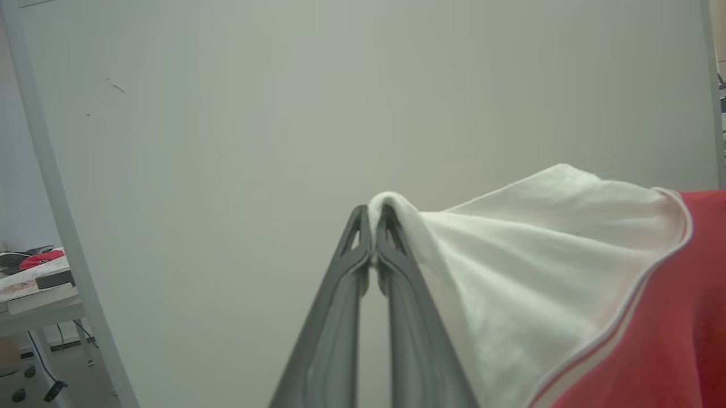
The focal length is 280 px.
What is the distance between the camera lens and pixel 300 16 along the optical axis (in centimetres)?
38.9

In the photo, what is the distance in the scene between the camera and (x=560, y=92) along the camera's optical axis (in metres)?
0.441

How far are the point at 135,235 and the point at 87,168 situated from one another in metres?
0.111

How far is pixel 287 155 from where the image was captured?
0.412 metres

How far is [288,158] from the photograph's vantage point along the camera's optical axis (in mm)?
413

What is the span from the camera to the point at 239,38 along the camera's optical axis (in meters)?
0.380

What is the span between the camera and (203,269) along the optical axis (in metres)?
0.418

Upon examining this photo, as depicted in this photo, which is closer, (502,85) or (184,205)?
(184,205)

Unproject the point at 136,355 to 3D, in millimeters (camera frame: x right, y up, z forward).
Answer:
(-363, -259, 424)

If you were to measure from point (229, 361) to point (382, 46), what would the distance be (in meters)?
0.554

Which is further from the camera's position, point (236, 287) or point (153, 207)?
point (236, 287)

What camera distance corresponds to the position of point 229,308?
1.417 ft

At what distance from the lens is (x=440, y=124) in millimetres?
436

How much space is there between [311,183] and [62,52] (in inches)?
14.64

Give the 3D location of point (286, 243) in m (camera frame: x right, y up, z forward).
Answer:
(-0.118, -0.077, 0.426)

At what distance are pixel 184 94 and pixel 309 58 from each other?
0.591 ft

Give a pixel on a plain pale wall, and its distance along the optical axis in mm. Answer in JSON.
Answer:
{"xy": [227, 113], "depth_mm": 390}

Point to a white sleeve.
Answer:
(510, 266)
